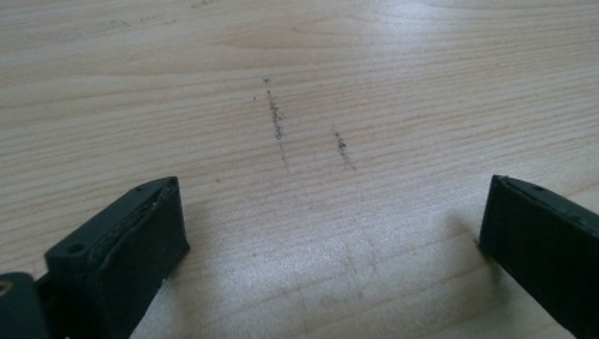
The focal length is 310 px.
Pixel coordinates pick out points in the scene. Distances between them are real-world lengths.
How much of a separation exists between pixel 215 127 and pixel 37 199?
2.59 inches

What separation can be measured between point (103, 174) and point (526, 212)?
12.9 cm

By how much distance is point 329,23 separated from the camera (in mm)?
139

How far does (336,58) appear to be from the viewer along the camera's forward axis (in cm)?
13.0

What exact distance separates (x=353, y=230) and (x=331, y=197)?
1.3 centimetres

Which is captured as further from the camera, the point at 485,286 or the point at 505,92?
the point at 505,92

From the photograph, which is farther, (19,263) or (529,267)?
(19,263)

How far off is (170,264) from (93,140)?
0.225ft

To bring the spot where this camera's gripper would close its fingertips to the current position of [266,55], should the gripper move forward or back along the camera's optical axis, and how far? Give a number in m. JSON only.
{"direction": "forward", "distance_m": 0.018}

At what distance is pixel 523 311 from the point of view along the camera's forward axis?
3.43 inches

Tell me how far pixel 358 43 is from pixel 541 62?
0.076 m

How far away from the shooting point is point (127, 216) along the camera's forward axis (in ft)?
0.213

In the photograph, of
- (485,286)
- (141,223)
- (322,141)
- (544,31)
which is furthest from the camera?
(544,31)

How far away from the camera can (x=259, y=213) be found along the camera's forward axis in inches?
4.01

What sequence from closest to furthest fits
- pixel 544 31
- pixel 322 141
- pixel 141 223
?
pixel 141 223
pixel 322 141
pixel 544 31

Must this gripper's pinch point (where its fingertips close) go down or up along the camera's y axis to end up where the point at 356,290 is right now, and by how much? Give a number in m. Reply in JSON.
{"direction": "down", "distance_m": 0.028}

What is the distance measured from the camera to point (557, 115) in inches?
4.53

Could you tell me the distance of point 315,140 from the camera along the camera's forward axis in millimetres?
113

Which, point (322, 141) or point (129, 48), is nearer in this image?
point (322, 141)

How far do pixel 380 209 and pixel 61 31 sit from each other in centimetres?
16.2

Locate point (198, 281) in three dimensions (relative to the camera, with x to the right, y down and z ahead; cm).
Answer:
(-3.1, 3.4, 9.3)

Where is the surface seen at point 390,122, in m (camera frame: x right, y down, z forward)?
(0.034, -0.018, 0.116)

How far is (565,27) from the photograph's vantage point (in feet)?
0.439

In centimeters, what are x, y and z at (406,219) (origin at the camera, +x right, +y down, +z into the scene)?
(3.5, 1.6, 10.0)

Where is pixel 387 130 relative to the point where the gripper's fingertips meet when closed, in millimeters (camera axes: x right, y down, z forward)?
(23, -22, 1)

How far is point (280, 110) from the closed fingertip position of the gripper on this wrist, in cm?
3.5

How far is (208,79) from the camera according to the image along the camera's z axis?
0.415ft
